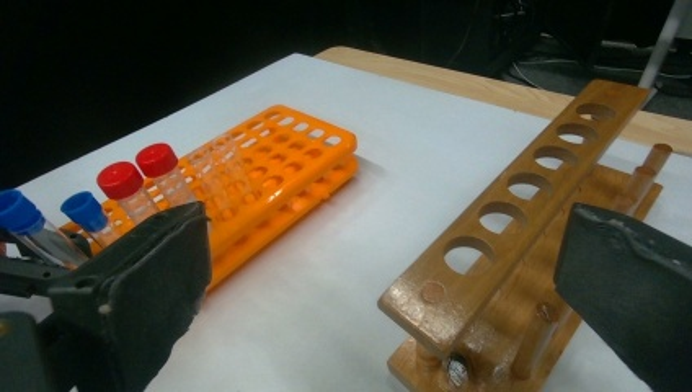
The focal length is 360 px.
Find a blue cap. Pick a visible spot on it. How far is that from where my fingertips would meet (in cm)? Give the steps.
Where the fingertips would meet: pixel (373, 216), depth ≈ 11.2 cm
Blue cap: pixel (80, 208), depth ≈ 18.7 cm
Forward = object depth - fingertip depth = 18.7 - 11.2 = 7.5 cm
Right of the fingertips ≈ -14.9 cm
Down from the fingertips ≈ 0.0 cm
Total distance = √(forward² + right² + down²) = √(7.5² + (-14.9)² + 0.0²) = 16.7 cm
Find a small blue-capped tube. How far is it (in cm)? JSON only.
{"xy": [22, 219], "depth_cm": 19.1}
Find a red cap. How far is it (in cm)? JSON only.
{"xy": [118, 180], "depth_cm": 18.9}
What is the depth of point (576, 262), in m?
0.081
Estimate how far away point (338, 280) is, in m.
0.266
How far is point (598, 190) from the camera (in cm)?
27.1
